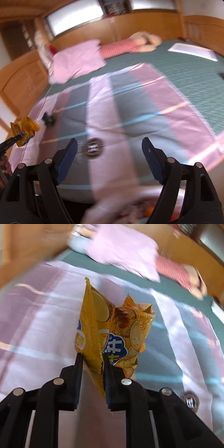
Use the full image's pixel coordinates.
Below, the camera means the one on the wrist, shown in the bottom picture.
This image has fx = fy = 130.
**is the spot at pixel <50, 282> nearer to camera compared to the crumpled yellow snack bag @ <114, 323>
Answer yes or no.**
no

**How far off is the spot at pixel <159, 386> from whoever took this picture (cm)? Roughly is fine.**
Estimated at 29 cm.

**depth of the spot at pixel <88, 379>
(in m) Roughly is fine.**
The spot at pixel <88, 379> sits about 0.24 m away.

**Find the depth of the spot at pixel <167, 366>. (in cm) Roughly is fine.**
Its depth is about 33 cm.

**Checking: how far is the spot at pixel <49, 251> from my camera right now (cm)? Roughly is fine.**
The spot at pixel <49, 251> sits about 49 cm away.

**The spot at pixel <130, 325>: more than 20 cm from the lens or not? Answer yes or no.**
no

